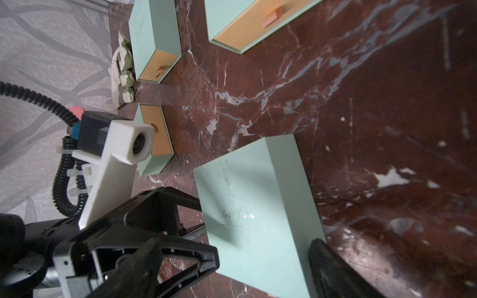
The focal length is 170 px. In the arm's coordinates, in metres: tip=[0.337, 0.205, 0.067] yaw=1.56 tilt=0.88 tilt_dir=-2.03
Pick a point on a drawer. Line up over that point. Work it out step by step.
Drawer: pixel (247, 28)
Spot straight below the gripper: (257, 230)
Error right in the picture ≈ -0.024 m
Error up in the picture ≈ 0.128 m
Picture right, in the arm's axes = (cos(yaw), sin(yaw)) = (cos(1.56), sin(1.56)) = (0.011, 1.000)
Picture up, in the arm's axes = (-sin(yaw), cos(yaw)) = (-1.000, 0.011)
Move = error right × picture right + error up × picture up = -0.024 × (0.011, 1.000) + 0.128 × (-1.000, 0.011) = (-0.128, -0.023) m
Target = tip + move = (0.337, 0.205) + (-0.128, -0.023) = (0.209, 0.182) m
Length of the move = √((-0.128)² + (-0.023)²) = 0.130 m
Lined up to begin with (within 0.02 m)? 0.130 ≥ 0.02, so no
